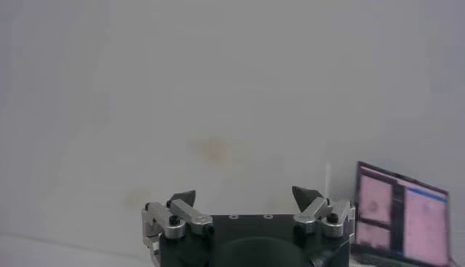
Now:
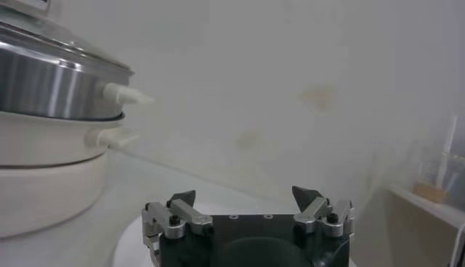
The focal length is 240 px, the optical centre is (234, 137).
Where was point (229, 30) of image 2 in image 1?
[111, 82]
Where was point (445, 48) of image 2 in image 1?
[318, 102]
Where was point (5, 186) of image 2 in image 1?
out of view
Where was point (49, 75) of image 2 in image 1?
out of view
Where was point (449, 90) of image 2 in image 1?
[327, 138]
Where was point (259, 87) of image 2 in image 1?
[145, 140]
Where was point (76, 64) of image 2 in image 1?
out of view
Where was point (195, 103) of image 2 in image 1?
[69, 159]
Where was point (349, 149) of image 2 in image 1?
[244, 199]
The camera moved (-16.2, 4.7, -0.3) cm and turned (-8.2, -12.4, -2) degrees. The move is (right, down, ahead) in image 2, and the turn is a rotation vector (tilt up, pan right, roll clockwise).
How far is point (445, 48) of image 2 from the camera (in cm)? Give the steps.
In image 1: (318, 102)
Lens distortion: small
Corrected for the turn = (318, 102) rotated by (8.2, 12.4, 2) degrees = (388, 64)
Disparity in x = 388 - 445 = -57 px
Pixels from centre = 388 - 234 = 154 px
Depth = (focal length · move right - pixels from centre · move ahead) / disparity = (240 · (-16.2) - 154 · (-0.3)) / (-57) = (-3888 - (-46.2)) / (-57) = -3841.8 / (-57) = 67.4 cm
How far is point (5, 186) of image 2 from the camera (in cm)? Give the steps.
In image 1: out of view, so can't triangulate
Estimated depth ≈ 24.5 cm
